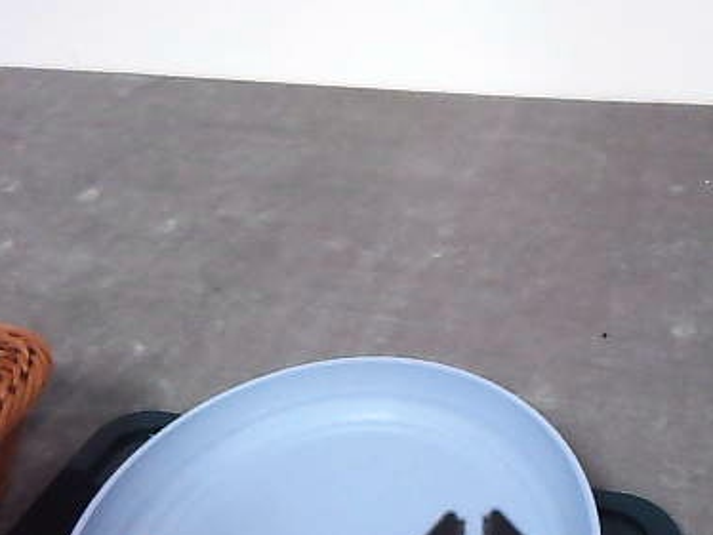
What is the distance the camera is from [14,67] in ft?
2.830

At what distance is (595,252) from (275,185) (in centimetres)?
23.3

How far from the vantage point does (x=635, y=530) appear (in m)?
0.328

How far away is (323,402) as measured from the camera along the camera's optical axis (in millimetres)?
388

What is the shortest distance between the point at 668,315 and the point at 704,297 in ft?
0.083

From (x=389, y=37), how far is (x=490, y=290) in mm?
306

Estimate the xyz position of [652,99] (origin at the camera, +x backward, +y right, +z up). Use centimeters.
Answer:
(-65.6, 22.8, 13.0)

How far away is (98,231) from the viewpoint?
1.942 feet

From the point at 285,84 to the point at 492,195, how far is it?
26.5 cm

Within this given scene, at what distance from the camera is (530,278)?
1.596 feet

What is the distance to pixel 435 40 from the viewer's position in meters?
0.698

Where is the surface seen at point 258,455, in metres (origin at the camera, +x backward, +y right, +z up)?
(-0.378, -0.042, -0.082)

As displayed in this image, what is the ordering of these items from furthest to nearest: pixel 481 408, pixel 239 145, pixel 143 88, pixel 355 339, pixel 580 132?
1. pixel 143 88
2. pixel 239 145
3. pixel 580 132
4. pixel 355 339
5. pixel 481 408

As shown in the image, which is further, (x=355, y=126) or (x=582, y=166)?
(x=355, y=126)

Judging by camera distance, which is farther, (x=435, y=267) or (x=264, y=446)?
(x=435, y=267)

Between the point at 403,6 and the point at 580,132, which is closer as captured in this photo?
the point at 580,132

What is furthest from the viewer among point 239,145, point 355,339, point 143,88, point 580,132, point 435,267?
point 143,88

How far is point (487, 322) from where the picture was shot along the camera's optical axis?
458 mm

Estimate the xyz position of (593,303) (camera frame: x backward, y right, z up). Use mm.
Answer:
(-460, 129, -19)

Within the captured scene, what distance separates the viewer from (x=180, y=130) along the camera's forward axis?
70.7 centimetres

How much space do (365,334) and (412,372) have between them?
0.285ft

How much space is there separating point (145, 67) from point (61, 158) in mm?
166

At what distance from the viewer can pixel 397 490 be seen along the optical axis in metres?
0.356
